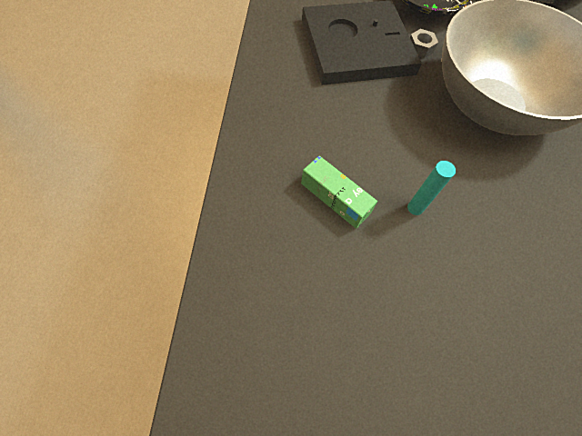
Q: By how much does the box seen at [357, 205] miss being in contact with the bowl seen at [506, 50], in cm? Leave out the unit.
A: 15.0
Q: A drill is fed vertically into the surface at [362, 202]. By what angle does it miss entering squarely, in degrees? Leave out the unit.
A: 0
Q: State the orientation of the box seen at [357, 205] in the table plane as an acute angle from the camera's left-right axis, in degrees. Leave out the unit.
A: 43
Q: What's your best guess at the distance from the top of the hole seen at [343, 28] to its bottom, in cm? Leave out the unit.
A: 0.7
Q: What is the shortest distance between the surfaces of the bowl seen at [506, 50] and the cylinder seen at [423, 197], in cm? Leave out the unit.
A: 9.7
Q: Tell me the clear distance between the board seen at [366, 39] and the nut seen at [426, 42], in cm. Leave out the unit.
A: 0.5
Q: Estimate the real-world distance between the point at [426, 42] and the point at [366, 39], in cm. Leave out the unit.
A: 8.9
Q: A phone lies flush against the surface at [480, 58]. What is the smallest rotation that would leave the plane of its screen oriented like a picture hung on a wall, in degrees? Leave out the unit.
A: 49
